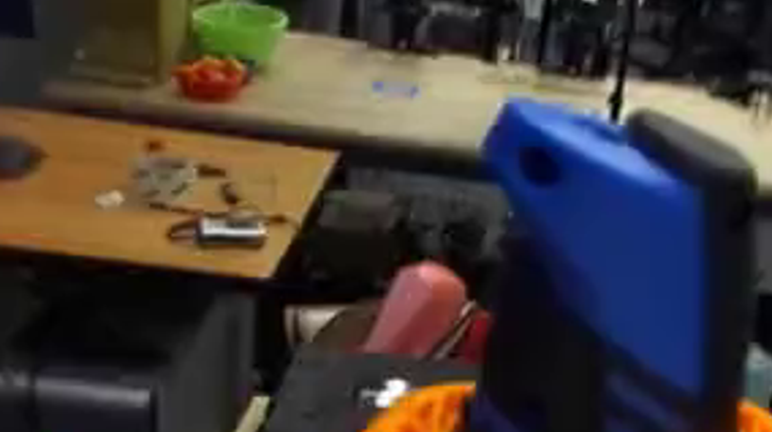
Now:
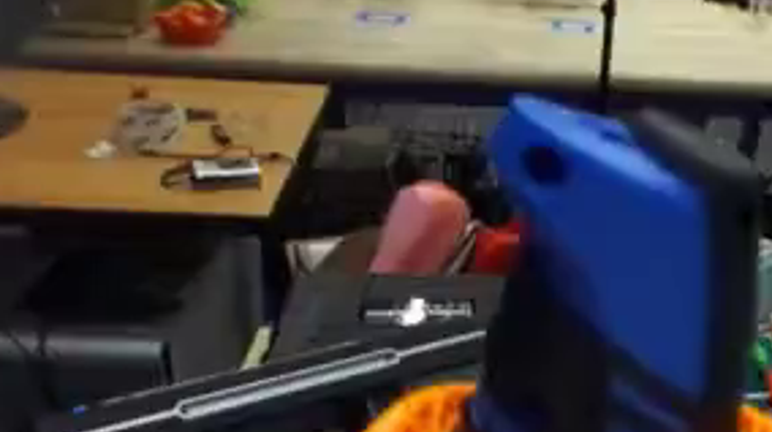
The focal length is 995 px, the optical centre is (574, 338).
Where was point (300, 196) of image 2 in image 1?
[300, 261]
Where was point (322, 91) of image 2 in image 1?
[330, 157]
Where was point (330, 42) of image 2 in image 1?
[343, 108]
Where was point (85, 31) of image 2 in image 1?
[106, 78]
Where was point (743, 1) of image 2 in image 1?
[746, 99]
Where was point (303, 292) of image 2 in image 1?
[299, 366]
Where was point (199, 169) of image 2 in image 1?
[206, 227]
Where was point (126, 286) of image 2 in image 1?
[120, 332]
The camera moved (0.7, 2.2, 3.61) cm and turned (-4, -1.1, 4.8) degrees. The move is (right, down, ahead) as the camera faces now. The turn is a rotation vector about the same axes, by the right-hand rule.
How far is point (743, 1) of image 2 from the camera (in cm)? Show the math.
Match in image 1: (746, 99)
Lens distortion: small
Corrected for the turn = (746, 99) rotated by (4, 1.1, -4.8) degrees = (745, 8)
Shift in y = 8 - 1 = 7 px, too small to triangulate
Depth by eye ~ 273.3 cm
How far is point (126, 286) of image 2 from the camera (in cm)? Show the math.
Match in image 1: (120, 332)
Lens distortion: small
Corrected for the turn = (120, 332) rotated by (4, 1.1, -4.8) degrees = (140, 300)
Shift in x = 140 - 126 = 14 px
Pixels from centre = 140 - 574 = -434 px
Depth = (focal length * move right - pixels from centre * move ahead) / shift = (995 * 0.7 - (-434) * 3.61) / 14 = (696.5 - (-1566.74)) / 14 = 2263.24 / 14 = 161.7 cm
